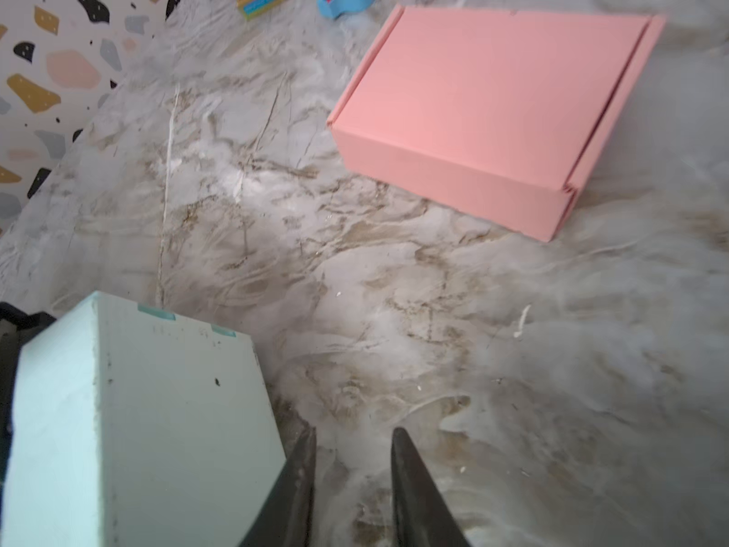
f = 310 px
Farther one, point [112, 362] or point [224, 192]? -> point [224, 192]
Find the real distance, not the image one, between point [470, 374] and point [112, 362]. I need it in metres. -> 0.163 m
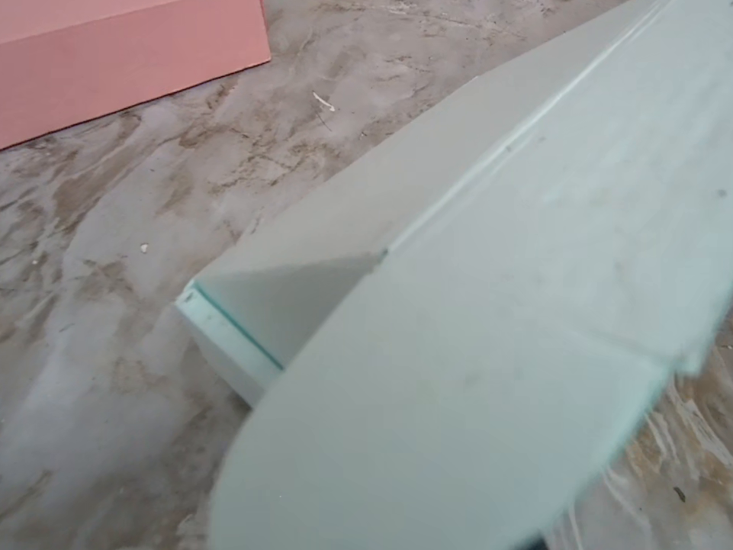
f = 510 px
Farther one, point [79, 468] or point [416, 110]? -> point [416, 110]
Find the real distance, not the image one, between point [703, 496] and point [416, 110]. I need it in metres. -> 0.203 m
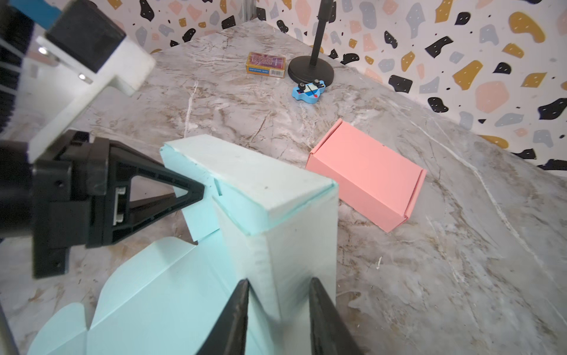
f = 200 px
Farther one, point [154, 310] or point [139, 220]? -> point [154, 310]
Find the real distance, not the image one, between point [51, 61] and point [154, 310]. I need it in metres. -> 0.205 m
